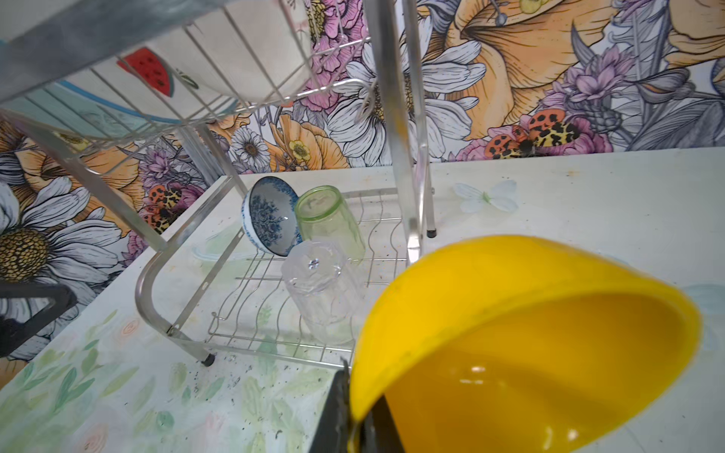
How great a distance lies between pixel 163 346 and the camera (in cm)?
41.5

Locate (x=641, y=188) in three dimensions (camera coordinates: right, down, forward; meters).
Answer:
(0.430, -0.074, 0.382)

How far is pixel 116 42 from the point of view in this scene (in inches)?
3.11

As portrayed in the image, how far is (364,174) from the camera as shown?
60.9 cm

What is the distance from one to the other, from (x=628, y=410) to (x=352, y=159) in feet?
2.07

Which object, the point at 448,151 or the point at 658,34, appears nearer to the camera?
the point at 658,34

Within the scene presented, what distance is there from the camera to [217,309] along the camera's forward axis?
0.44 metres

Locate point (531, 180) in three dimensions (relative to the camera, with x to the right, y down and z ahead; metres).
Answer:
(0.312, -0.099, 0.450)

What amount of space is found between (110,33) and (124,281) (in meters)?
0.68

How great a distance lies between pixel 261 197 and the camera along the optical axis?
1.359ft

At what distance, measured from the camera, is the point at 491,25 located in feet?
1.32

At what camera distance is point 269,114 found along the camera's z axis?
651mm

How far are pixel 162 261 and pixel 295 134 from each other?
0.46 m

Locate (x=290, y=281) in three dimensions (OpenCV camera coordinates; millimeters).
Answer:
(-63, 38, 248)

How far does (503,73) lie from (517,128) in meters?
0.10

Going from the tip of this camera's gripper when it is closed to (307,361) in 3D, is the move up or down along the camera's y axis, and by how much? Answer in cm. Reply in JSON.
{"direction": "down", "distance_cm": 9.7}

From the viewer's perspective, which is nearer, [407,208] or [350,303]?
[407,208]

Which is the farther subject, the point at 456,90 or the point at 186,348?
the point at 456,90

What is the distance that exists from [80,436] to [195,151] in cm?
69.4

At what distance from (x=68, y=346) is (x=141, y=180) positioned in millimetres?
397

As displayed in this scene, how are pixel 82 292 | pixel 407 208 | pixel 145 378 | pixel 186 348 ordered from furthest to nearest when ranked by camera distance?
1. pixel 82 292
2. pixel 145 378
3. pixel 186 348
4. pixel 407 208

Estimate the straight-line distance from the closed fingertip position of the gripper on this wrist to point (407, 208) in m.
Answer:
0.12

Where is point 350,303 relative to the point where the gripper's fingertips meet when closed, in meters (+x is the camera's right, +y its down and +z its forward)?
(-0.004, 0.011, 0.165)

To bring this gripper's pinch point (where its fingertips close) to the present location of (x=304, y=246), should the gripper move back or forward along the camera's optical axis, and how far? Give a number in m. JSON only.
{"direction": "forward", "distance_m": 0.175}

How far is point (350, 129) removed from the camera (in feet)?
1.99

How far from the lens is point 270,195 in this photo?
1.386 feet

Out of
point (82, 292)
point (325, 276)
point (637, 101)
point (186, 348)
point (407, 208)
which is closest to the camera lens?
point (407, 208)
